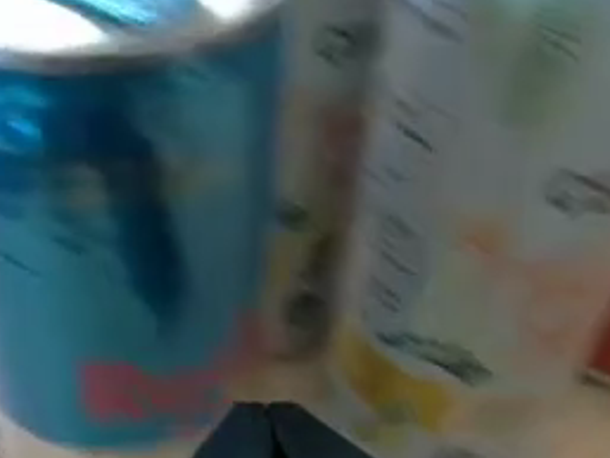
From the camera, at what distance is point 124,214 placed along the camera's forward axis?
0.304 ft

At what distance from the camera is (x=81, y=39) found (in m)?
0.08

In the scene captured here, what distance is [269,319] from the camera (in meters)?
0.21

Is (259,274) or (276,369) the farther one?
(276,369)

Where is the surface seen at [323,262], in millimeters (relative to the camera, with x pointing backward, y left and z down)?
(-205, -4, 9)

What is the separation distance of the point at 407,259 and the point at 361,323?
25 millimetres

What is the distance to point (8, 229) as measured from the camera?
0.09 metres

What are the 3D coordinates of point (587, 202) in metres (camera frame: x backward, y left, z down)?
(-0.131, -0.045, -0.004)

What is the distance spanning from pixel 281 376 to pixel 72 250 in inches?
5.33

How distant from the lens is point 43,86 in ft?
0.27

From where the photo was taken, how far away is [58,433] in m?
0.12

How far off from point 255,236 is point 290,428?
31mm

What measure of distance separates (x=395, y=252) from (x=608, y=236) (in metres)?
0.04

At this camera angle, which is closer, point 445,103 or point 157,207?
point 157,207

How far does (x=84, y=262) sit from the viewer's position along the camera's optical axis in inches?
3.77

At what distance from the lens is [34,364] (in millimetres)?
108

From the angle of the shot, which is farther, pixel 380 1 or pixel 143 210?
pixel 380 1

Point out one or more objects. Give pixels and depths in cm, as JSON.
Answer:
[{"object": "blue-and-silver can", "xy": [89, 181], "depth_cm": 8.9}]
